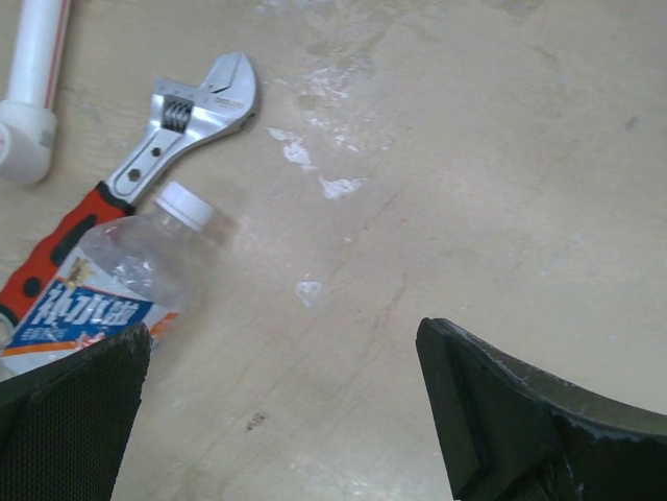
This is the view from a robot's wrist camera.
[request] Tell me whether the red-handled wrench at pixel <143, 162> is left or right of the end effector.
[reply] left
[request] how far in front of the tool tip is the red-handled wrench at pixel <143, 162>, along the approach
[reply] about 16 cm
